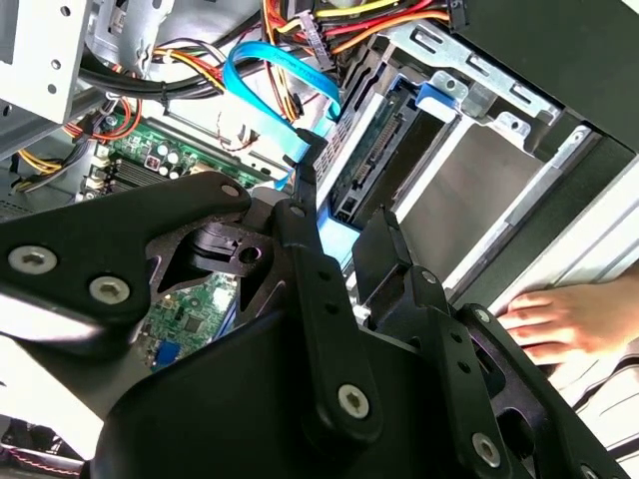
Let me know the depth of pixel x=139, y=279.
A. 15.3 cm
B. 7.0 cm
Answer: B.
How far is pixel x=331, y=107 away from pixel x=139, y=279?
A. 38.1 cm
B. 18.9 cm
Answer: B.
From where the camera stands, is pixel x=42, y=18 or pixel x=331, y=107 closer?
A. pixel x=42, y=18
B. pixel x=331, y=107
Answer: A.
